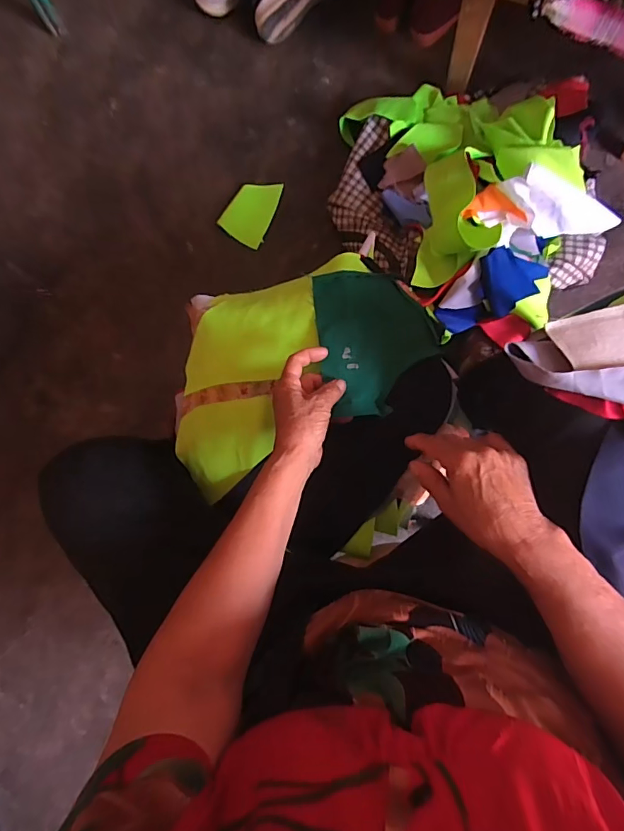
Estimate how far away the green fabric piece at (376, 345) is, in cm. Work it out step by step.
Edges: (374, 272), (374, 416)
Physical size: about 17.3 cm
Size in the image = 416 - 272 = 144 px
Focal length: about 460 px
Distance from the camera = focal length * physical size / size in the image = 460 * 17.3 / 144 = 55.3 cm
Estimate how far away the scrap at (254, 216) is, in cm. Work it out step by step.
Edges: (281, 183), (248, 248)
Physical size: about 14.9 cm
Size in the image = sqrt((281 - 248)^2 + (248 - 183)^2) = 73 px
Distance from the camera = focal length * physical size / size in the image = 460 * 14.9 / 73 = 93.9 cm
